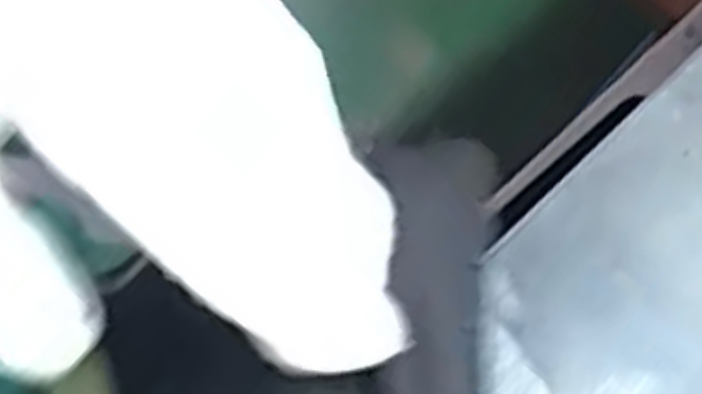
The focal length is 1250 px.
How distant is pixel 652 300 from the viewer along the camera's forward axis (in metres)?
0.45

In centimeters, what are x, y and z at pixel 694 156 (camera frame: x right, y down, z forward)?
(13.5, -1.6, 48.4)

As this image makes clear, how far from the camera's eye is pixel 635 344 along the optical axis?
0.45m

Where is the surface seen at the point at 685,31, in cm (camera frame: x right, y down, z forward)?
(17.8, -8.8, 65.1)

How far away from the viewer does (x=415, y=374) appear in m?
0.28

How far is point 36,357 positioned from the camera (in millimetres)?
286

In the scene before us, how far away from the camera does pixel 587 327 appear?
0.45 metres

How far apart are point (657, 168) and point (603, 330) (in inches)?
2.92

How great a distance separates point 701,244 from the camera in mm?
466

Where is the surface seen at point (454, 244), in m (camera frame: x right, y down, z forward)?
(0.025, 0.012, 0.307)

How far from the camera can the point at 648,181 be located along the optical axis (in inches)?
18.95

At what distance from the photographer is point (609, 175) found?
48.4cm

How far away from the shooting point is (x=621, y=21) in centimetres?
139.9
